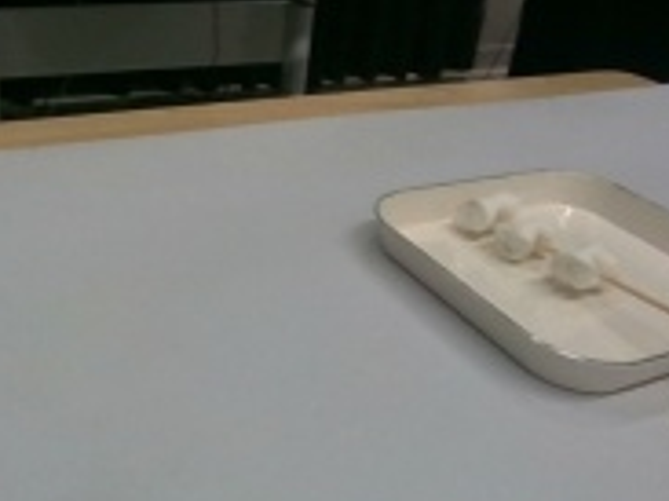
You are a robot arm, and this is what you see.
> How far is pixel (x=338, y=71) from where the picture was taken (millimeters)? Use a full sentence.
The estimated depth of pixel (x=338, y=71) from the camera is 2696 mm.
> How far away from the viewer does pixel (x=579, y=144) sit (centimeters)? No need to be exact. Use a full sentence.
Pixel (x=579, y=144) lies at roughly 55 cm from the camera.
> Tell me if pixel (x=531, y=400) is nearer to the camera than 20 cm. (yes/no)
no
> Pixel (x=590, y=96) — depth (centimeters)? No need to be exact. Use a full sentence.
Pixel (x=590, y=96) appears at a camera distance of 65 cm.
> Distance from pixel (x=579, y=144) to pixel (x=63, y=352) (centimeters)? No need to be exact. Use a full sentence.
Taking depth into account, pixel (x=63, y=352) and pixel (x=579, y=144) are 39 cm apart.
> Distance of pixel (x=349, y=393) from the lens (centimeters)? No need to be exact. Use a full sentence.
The depth of pixel (x=349, y=393) is 28 cm.
